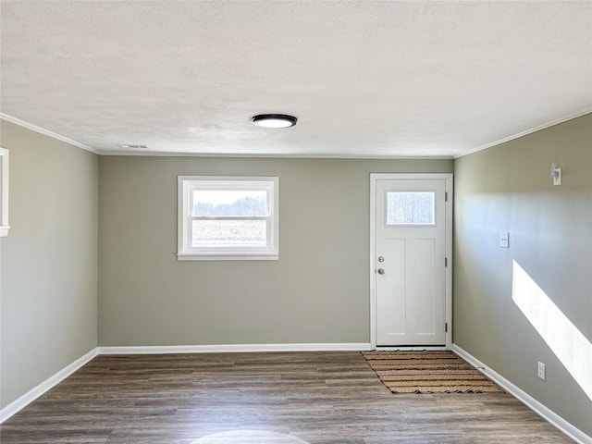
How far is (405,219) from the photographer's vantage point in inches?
200

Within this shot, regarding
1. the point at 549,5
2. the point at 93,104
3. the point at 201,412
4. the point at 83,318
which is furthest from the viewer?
the point at 83,318

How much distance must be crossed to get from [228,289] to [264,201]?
1.11 meters

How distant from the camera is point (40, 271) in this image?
11.9ft

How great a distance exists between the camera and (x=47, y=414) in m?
3.28

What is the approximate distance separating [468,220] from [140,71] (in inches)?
148

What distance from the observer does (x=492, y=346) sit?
4094 mm

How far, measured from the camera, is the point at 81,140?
4035mm

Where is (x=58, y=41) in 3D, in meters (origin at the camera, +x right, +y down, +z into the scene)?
(-0.97, -0.74, 1.75)

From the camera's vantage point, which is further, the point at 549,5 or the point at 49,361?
the point at 49,361

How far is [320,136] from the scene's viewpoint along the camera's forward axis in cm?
379

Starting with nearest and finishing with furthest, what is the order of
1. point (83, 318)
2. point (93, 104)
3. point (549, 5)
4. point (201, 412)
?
point (549, 5)
point (93, 104)
point (201, 412)
point (83, 318)

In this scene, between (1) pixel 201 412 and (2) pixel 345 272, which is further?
(2) pixel 345 272

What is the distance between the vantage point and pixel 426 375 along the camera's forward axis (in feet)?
13.8

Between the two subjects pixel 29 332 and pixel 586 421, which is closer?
pixel 586 421

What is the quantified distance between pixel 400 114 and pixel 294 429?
2361 millimetres

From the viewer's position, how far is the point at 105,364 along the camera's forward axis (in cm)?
448

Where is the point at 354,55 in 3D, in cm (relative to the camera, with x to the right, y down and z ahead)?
(26, -73, 190)

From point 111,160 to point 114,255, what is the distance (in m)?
1.07

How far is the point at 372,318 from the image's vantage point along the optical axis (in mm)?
5039

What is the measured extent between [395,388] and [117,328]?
3.11 meters

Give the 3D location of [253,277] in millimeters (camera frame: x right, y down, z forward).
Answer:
(-487, 648, 4957)

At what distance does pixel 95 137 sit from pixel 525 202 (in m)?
3.80
